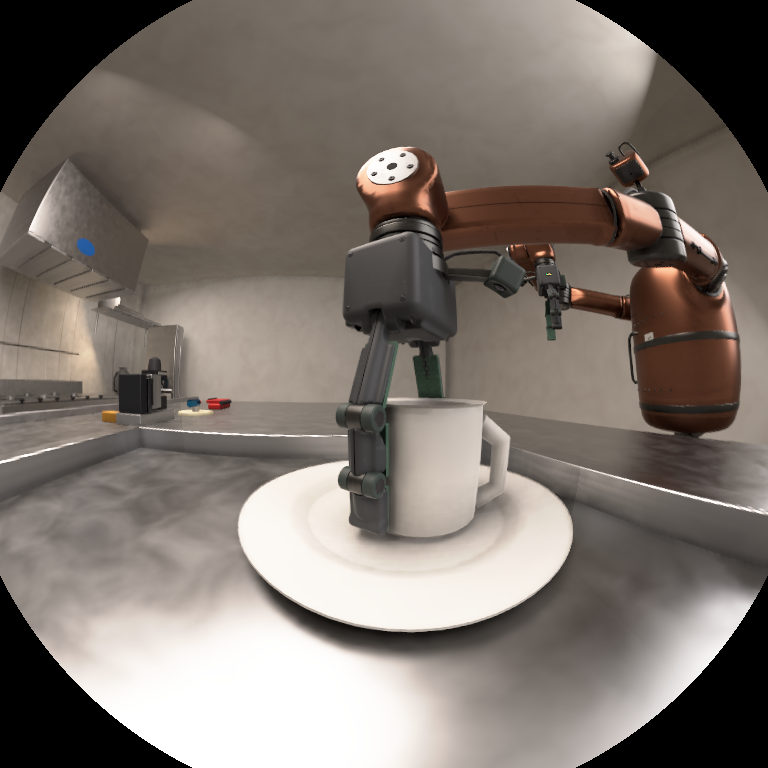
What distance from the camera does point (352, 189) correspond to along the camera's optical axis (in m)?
2.291

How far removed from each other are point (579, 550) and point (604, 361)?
287.3 cm

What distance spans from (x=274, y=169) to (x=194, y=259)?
2667mm

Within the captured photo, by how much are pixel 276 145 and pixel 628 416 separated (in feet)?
13.623

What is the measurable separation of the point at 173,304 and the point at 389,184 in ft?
19.879

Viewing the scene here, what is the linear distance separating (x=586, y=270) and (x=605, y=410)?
5.081 ft

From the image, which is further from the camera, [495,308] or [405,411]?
[495,308]

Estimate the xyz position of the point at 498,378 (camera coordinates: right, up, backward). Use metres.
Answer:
(1.826, 0.088, -3.853)

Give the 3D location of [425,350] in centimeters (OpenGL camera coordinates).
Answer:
(3.7, 3.0, -22.6)

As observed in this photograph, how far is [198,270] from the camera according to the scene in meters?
3.737

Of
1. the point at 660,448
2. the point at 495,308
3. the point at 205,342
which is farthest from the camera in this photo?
the point at 205,342

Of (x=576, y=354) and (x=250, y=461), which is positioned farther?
(x=576, y=354)

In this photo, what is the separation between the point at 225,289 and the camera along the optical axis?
4.303 m

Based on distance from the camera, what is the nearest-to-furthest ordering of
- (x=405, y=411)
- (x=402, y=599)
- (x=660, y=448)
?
(x=402, y=599), (x=405, y=411), (x=660, y=448)

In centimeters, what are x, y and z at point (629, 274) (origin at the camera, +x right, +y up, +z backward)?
(239.6, 106.9, -154.4)

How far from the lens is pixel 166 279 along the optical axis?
3.749 m

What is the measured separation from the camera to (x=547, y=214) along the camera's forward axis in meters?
0.190

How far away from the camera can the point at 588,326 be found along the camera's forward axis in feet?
7.109

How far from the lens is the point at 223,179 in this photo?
175.8 centimetres

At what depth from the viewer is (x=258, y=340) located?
14.733 feet

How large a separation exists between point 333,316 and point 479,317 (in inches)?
108.12

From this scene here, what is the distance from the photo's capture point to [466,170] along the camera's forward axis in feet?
6.185
